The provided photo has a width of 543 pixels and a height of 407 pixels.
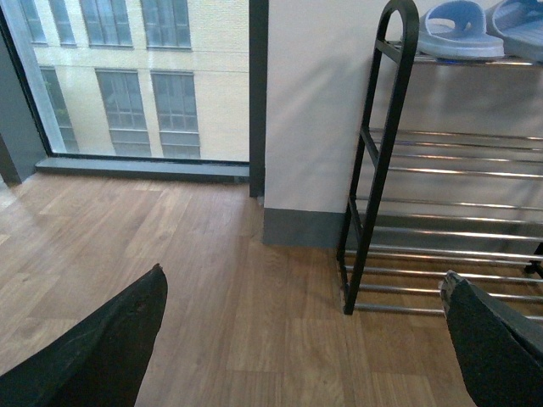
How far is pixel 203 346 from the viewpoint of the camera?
64.4cm

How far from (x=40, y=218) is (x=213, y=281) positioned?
2.090 feet

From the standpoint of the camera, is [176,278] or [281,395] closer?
[281,395]

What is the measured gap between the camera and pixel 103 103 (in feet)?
4.283

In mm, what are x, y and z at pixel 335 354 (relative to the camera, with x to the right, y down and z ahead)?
(121, 274, 636)

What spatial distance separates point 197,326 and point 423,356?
1.448 feet

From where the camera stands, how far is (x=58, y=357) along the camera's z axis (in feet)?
0.211

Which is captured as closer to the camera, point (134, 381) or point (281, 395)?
point (134, 381)

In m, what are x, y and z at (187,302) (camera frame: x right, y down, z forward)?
(-0.180, 0.203, 0.731)

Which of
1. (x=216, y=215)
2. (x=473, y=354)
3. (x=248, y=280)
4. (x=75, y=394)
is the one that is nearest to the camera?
(x=75, y=394)

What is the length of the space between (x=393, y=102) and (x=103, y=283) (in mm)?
717

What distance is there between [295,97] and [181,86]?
0.717 metres

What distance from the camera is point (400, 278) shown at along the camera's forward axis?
31.24 inches

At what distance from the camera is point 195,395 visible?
0.564 metres

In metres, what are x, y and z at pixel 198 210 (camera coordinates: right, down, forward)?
(-0.227, 0.007, 1.065)

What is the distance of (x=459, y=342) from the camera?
3.49 inches

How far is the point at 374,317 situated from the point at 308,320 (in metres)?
0.140

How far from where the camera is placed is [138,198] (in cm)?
113.2

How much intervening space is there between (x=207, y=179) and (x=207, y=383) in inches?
31.13

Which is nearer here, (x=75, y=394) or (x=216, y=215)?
(x=75, y=394)

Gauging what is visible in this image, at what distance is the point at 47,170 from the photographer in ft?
4.233

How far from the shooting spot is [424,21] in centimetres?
48.0

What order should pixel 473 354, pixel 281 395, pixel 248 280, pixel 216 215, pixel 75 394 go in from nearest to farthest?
pixel 75 394
pixel 473 354
pixel 281 395
pixel 248 280
pixel 216 215
